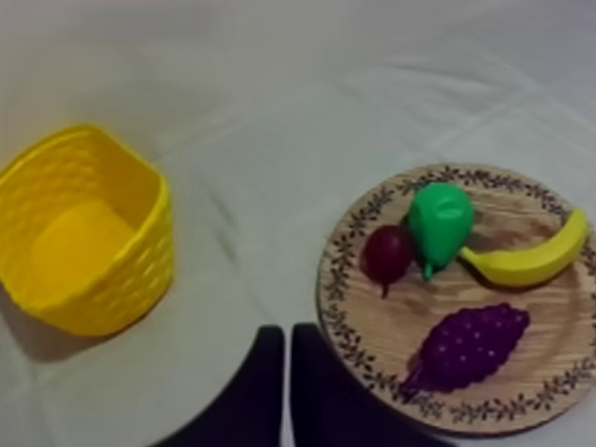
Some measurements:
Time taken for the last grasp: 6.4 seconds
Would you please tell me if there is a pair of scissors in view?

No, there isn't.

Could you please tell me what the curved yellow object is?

A toy banana

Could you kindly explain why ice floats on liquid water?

Ice floats because it is less dense than liquid water.

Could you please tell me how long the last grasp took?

6.4 seconds

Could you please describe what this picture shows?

A dark gripper reaches over a white surface holding an empty yellow basket and a round, wood-patterned plate with a toy banana, purple grapes, and green and dark red toy produce.

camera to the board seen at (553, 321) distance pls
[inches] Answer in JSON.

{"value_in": 18.8}

